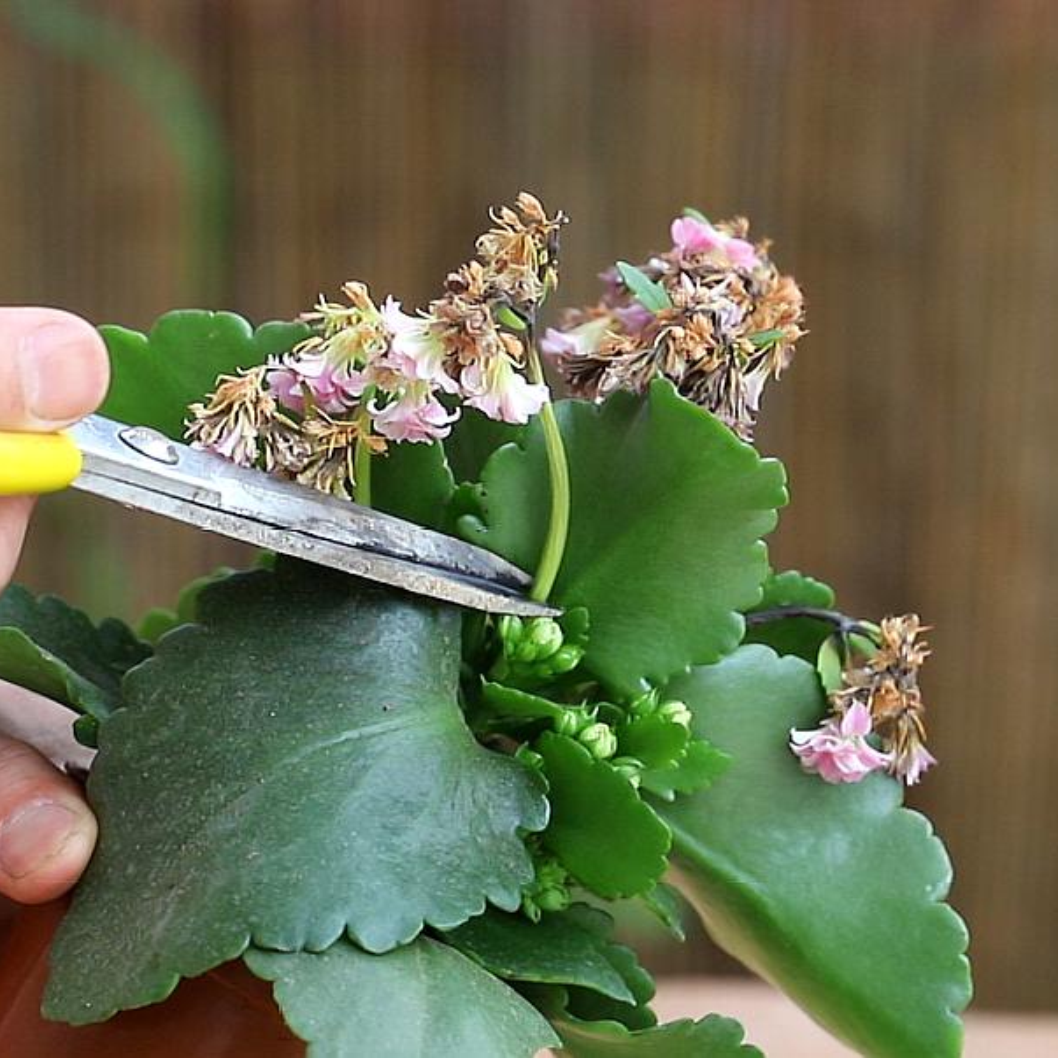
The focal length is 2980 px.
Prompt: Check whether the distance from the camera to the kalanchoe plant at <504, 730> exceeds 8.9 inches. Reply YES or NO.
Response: YES

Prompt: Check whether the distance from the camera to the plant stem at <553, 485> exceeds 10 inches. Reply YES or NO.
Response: YES

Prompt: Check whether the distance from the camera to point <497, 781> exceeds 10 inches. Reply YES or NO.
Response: YES

